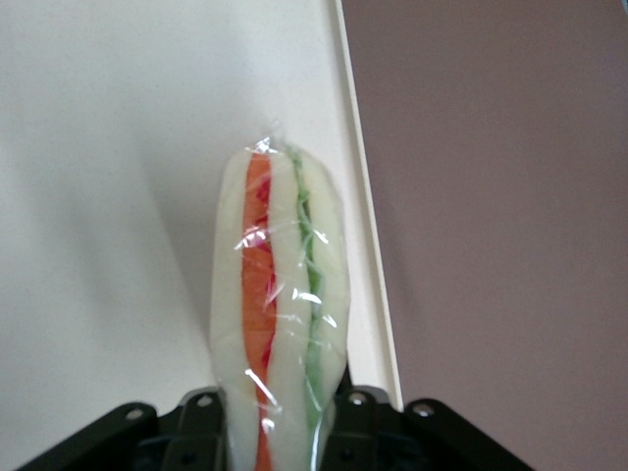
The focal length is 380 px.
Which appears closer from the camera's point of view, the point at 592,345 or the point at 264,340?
the point at 264,340

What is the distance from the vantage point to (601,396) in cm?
26.5

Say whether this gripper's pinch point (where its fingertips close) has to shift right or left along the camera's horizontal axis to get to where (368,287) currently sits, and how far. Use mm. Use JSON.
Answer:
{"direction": "right", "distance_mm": 40}

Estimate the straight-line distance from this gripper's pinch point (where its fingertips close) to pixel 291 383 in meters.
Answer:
0.04

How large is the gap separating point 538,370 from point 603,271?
0.08 m

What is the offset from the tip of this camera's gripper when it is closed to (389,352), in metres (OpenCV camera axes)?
(0.053, 0.018, 0.076)

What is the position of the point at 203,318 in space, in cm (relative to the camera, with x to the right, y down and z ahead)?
(-6.4, 4.6, 21.0)

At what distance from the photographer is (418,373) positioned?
0.778 ft

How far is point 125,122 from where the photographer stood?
0.20m

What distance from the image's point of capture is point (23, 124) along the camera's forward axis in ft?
0.61

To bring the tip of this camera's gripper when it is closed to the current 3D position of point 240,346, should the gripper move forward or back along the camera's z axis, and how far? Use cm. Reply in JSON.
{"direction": "back", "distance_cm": 2.8}

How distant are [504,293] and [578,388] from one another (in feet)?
0.30

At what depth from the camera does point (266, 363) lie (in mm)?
123

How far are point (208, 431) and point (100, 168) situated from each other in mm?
157

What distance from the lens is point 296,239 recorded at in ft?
0.47

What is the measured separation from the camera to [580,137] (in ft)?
0.81

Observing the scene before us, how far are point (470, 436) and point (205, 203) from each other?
16.5 centimetres

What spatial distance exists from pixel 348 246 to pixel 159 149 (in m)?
0.12

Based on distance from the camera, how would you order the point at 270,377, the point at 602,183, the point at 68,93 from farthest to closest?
1. the point at 602,183
2. the point at 68,93
3. the point at 270,377

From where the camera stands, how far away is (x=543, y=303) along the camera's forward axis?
0.821ft

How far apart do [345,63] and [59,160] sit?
16.0 cm

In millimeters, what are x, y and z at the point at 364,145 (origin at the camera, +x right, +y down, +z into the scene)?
(27, -52, 220)

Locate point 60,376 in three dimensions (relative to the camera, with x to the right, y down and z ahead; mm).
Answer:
(-137, 75, 199)

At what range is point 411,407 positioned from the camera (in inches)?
4.08

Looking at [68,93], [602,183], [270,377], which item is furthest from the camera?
[602,183]

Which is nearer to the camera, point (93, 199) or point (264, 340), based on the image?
point (264, 340)

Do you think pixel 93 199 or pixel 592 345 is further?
pixel 592 345
